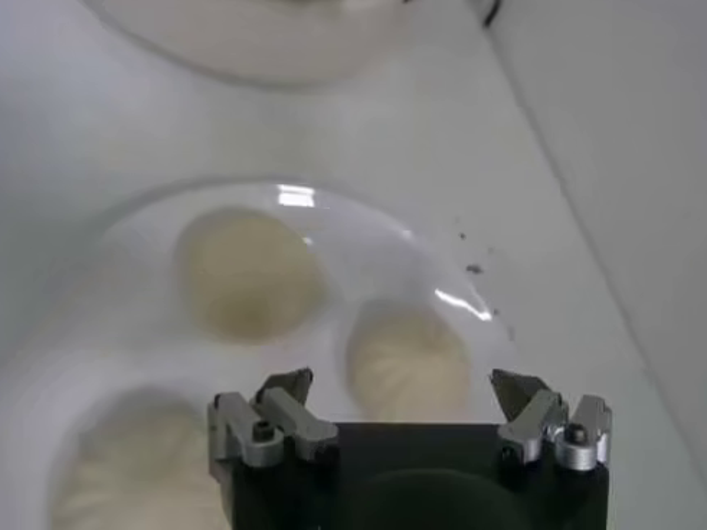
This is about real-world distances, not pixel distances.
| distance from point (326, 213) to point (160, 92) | 5.3 inches. |
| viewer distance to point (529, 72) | 17.8 inches. |
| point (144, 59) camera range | 12.7 inches. |
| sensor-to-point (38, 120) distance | 11.4 inches. |
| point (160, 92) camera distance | 12.6 inches. |
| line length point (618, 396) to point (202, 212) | 13.4 inches. |
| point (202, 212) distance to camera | 11.4 inches. |
